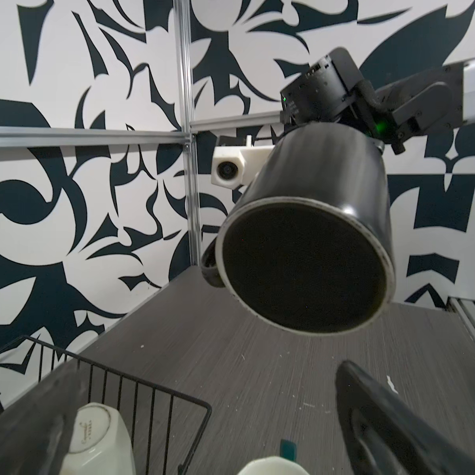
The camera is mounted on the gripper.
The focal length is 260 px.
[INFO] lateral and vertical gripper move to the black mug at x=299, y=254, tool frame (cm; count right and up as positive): 4.2, 2.7
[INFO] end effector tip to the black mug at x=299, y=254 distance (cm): 6.1
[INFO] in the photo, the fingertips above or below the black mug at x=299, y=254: below
